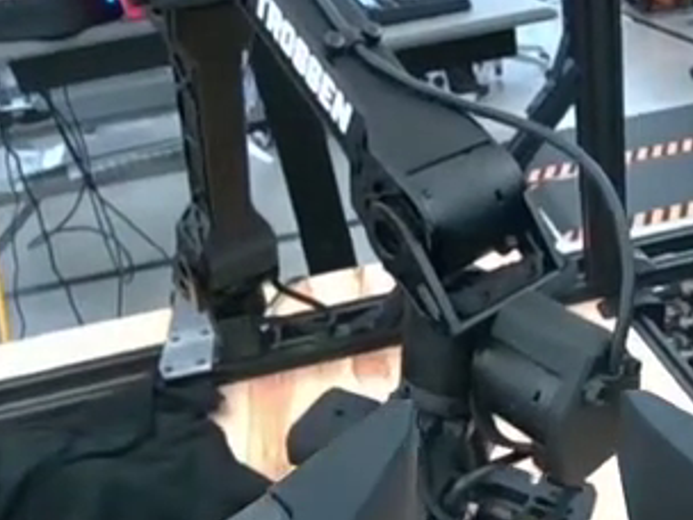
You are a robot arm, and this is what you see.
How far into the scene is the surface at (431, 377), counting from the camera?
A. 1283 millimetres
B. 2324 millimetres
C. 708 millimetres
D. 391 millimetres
D
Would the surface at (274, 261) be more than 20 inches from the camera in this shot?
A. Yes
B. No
A
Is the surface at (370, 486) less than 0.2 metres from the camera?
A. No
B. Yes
B
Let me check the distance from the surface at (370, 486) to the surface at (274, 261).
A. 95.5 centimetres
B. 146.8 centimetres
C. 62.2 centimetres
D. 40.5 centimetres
C
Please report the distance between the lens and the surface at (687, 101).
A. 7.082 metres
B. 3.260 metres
B
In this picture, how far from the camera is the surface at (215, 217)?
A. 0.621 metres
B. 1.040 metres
A
